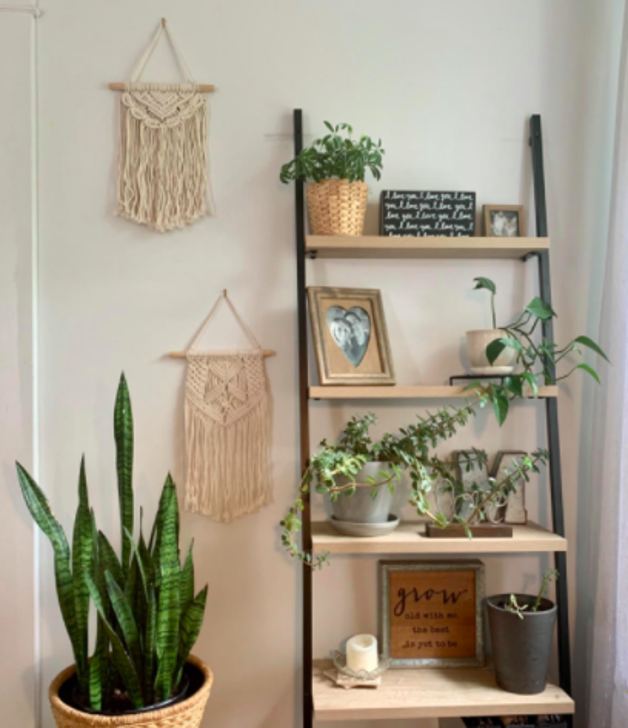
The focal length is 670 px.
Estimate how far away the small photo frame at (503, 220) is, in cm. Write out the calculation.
Edge pixels: (483, 220), (523, 220)
True size ≈ 10.3 cm
Size in the image = 523 - 483 = 40 px
Depth = focal length · true size / size in the image = 670 · 10.3 / 40 = 172.5 cm
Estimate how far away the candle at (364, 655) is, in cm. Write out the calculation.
Edge pixels: (362, 633), (362, 670)
True size ≈ 8.7 cm
Size in the image = 670 - 633 = 37 px
Depth = focal length · true size / size in the image = 670 · 8.7 / 37 = 157.5 cm
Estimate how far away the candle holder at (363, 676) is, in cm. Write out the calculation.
Edge pixels: (332, 657), (389, 666)
True size ≈ 13.4 cm
Size in the image = √((389 - 332)² + (666 - 657)²) = 58 px
Depth = focal length · true size / size in the image = 670 · 13.4 / 58 = 154.8 cm
